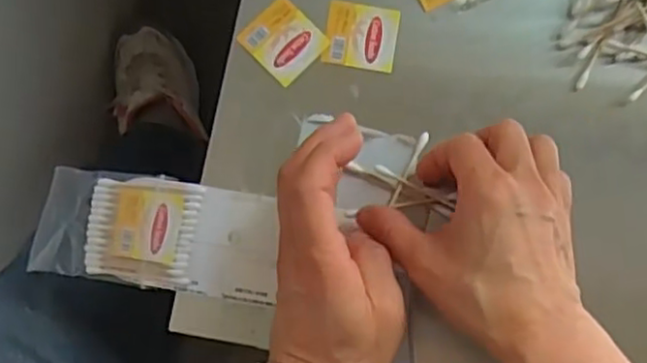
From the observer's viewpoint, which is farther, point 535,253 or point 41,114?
point 41,114

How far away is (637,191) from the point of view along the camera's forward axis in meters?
0.40

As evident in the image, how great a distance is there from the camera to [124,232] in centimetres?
40.6

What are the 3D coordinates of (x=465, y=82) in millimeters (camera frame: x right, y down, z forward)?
(134, -93, 629)

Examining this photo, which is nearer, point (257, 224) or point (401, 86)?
point (257, 224)

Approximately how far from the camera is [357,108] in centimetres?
64.3

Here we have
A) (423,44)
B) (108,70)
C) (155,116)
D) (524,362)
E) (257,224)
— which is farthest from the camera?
(108,70)

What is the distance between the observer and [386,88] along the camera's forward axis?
641mm

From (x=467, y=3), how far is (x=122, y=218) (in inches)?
9.66

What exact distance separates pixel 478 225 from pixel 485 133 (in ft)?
0.23

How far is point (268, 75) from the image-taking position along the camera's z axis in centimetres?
41.0

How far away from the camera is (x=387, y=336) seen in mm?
332

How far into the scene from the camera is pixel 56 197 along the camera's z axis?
1.411 feet

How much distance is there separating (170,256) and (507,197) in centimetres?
19.4

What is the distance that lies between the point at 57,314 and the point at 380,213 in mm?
233

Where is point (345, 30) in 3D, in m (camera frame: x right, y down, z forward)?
(0.014, -0.092, 0.414)

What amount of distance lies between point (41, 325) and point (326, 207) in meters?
0.23

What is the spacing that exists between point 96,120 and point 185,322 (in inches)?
21.47

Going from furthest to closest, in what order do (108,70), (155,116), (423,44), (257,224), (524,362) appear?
(108,70) → (155,116) → (423,44) → (257,224) → (524,362)

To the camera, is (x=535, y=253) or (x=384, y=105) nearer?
(x=535, y=253)

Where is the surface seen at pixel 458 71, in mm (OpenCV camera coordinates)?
(127, -104, 629)

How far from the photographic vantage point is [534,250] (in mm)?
320

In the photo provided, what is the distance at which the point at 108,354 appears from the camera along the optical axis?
1.514 feet
